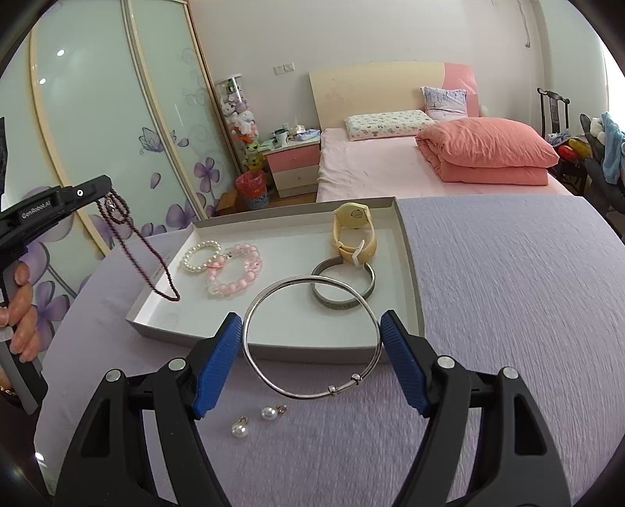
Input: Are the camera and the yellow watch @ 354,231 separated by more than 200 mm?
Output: Yep.
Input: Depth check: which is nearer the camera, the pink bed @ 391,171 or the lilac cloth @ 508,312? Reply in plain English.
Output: The lilac cloth, by the look of it.
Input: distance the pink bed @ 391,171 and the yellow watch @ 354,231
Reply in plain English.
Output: About 931 mm apart.
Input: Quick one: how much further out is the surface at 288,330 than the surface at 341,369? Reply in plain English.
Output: 39 mm farther.
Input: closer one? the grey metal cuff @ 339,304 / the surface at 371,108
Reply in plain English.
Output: Closer: the grey metal cuff @ 339,304
